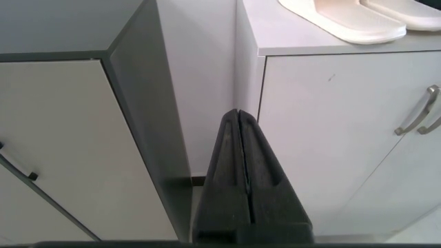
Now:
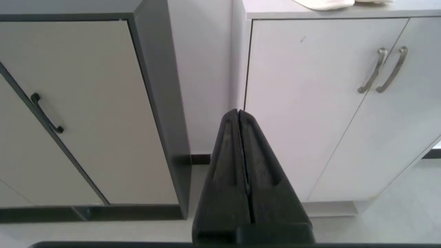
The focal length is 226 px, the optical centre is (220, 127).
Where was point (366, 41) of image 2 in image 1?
[414, 79]
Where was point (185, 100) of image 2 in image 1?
[185, 122]
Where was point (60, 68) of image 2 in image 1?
[23, 115]
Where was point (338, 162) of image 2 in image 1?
[361, 200]
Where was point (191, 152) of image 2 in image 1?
[191, 174]
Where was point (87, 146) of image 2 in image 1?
[69, 190]
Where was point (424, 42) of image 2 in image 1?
out of view
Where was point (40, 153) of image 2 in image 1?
[16, 198]
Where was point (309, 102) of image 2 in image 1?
[333, 144]
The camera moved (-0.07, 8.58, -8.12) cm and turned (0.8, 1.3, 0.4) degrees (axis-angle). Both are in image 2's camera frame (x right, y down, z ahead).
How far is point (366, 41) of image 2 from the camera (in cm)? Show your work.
In image 1: (414, 79)
Lens distortion: small
Without the rotation = (414, 79) rotated by (-0.8, -1.3, -0.4) degrees = (404, 82)
Disparity in y = 82 − 41 = 41 px
Pixels from centre = 82 − 127 = -45 px
Depth = (focal length × move down − pixels from centre × move ahead) ÷ disparity = (226 × 8.58 − (-45) × (-8.12)) ÷ 41 = (1939.08 − 365.4) ÷ 41 = 1573.68 ÷ 41 = 38.4 cm
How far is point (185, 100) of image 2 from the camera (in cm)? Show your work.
In image 1: (185, 122)
Lens distortion: small
Without the rotation = (185, 122) rotated by (-0.8, -1.3, -0.4) degrees = (180, 125)
Disparity in y = 125 − 100 = 25 px
Pixels from centre = 125 − 127 = -2 px
Depth = (focal length × move down − pixels from centre × move ahead) ÷ disparity = (226 × 8.58 − (-2) × (-8.12)) ÷ 25 = (1939.08 − 16.24) ÷ 25 = 1922.84 ÷ 25 = 76.9 cm
